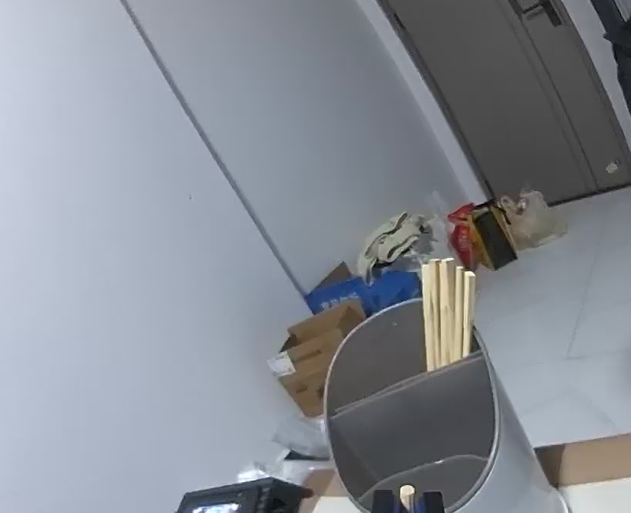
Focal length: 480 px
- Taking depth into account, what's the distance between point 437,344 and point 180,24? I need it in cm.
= 166.9
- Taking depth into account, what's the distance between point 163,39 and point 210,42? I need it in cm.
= 19.8
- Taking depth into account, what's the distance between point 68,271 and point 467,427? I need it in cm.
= 109.4
